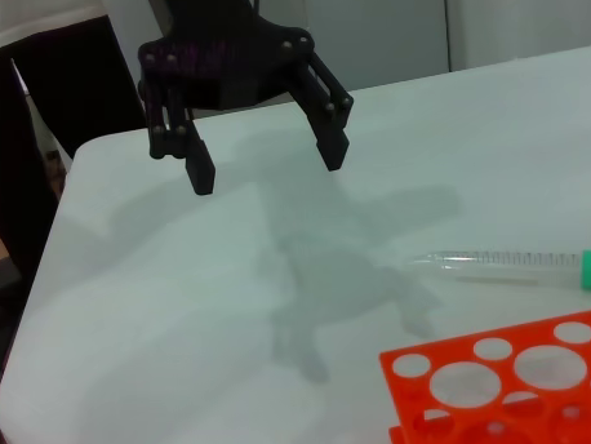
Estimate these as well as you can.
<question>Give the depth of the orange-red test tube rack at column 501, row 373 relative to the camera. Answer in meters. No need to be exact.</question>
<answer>0.32 metres</answer>
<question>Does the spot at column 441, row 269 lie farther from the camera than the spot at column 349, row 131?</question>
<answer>no</answer>
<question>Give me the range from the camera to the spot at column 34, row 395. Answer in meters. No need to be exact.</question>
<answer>0.46 metres</answer>
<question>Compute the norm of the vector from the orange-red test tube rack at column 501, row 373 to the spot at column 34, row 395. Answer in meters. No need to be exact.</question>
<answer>0.27 metres</answer>
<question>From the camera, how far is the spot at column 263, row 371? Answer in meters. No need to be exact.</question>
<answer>0.45 metres</answer>
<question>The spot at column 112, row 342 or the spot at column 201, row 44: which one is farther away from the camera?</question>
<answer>the spot at column 112, row 342</answer>
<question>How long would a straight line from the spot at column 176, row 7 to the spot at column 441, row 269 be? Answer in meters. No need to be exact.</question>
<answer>0.24 metres</answer>
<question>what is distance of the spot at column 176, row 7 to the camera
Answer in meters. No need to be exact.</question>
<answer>0.40 metres</answer>
